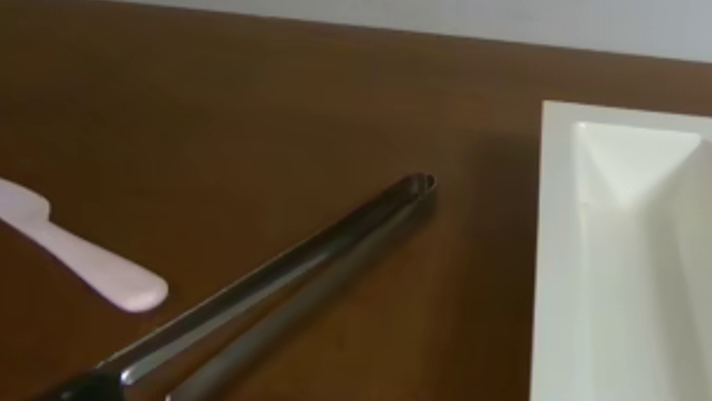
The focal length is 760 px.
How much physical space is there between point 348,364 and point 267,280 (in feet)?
0.21

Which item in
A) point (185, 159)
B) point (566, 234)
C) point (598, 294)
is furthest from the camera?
point (185, 159)

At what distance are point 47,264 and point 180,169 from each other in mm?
94

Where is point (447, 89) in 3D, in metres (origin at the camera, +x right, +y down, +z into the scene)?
(0.065, -0.079, 0.535)

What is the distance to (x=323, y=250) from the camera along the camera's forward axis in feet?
1.27

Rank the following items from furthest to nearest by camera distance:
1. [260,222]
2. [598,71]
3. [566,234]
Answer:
[598,71] > [260,222] > [566,234]

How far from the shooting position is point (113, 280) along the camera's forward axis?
0.38 meters

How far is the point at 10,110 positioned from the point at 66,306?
8.06 inches

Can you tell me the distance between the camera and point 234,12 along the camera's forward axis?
25.83 inches

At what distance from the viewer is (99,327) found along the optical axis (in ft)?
1.17

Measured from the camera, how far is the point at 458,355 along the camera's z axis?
33.1cm

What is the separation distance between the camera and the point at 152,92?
539 millimetres

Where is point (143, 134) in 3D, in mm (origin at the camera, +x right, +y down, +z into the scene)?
(-127, -42, 494)

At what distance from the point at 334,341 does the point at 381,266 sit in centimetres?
5.2

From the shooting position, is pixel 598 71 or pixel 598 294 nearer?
pixel 598 294

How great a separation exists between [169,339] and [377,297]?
0.296ft

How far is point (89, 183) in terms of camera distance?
1.474 ft

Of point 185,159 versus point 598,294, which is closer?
point 598,294

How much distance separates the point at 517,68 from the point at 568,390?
1.183 ft

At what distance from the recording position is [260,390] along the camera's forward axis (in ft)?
1.05

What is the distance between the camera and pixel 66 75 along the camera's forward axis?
1.839 ft

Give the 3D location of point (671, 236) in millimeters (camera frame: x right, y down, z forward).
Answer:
(172, 21, 395)

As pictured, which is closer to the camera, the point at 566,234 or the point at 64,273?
the point at 566,234
